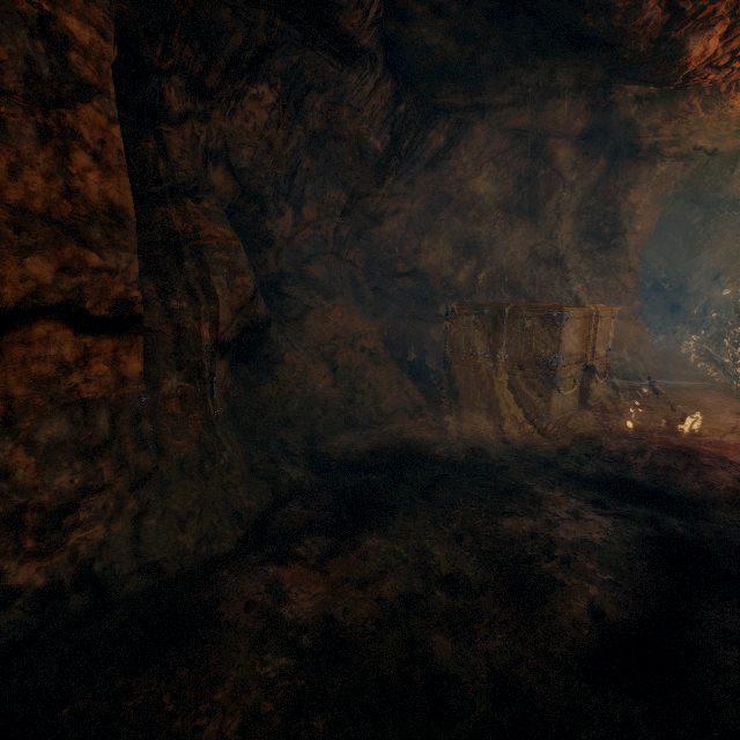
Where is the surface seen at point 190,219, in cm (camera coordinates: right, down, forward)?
(-163, -137, 336)

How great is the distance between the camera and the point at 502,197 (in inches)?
349

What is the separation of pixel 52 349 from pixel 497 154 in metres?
8.75

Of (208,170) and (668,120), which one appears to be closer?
(208,170)

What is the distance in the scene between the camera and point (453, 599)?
2.23 m

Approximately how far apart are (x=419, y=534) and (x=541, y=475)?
1.79 m

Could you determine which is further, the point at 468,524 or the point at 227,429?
the point at 227,429

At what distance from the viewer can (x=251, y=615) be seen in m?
2.06

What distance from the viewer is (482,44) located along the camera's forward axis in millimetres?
4820

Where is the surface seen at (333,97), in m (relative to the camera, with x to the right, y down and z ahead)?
(-0.48, -3.61, 4.91)

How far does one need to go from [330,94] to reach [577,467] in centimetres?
546

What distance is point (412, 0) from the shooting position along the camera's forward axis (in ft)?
14.0

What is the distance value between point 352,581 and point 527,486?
6.86ft

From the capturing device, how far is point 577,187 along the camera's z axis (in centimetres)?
887

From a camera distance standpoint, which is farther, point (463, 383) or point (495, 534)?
point (463, 383)

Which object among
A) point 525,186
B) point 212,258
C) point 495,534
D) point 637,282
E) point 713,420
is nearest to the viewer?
point 495,534

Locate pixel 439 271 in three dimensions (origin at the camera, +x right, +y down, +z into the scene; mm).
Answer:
(1650, -2332, 8727)

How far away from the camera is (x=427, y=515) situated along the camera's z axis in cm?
307

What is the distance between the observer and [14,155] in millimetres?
1639

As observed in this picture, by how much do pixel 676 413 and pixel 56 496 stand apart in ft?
26.0

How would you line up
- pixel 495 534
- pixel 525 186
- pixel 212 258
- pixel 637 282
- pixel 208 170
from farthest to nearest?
pixel 637 282, pixel 525 186, pixel 208 170, pixel 212 258, pixel 495 534

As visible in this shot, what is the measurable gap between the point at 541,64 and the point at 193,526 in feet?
22.3

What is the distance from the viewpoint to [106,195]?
1.94m
